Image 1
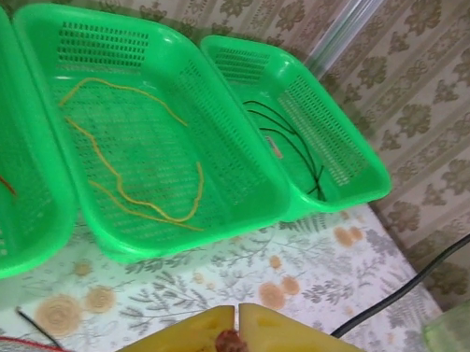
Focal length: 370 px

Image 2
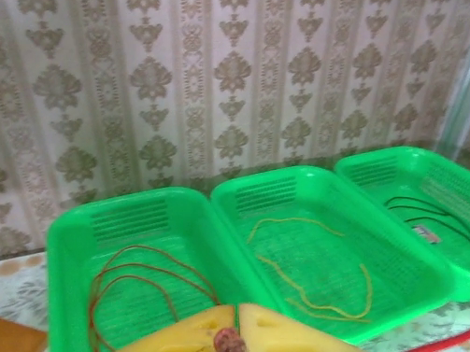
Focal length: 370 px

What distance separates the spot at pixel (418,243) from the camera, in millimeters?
560 mm
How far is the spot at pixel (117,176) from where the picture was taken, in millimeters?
658 mm
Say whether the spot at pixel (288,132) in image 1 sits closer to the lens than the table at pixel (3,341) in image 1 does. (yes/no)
no
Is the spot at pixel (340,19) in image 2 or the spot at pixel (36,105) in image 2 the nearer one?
the spot at pixel (36,105) in image 2
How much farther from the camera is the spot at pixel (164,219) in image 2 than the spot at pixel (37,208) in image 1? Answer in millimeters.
345 mm
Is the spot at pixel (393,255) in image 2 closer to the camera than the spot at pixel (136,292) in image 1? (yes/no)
no
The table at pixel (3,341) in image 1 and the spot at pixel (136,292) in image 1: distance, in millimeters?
128 mm
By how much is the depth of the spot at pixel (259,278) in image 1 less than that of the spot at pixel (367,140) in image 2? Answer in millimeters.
345 mm
